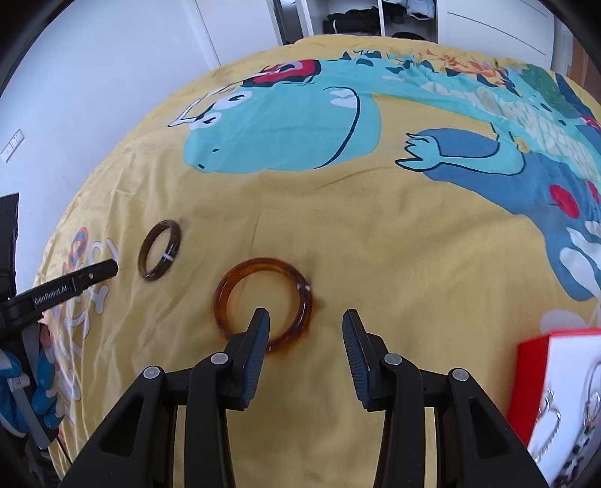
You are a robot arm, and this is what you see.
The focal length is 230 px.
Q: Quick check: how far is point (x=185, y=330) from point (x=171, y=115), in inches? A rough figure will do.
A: 22 inches
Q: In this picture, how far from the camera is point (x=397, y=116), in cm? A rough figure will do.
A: 25 centimeters
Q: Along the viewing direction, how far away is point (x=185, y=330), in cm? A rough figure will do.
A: 17 centimeters
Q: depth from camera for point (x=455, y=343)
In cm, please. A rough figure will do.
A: 13 centimeters
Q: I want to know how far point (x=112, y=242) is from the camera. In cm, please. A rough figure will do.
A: 24 centimeters
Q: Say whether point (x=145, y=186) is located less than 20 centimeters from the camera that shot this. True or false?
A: false
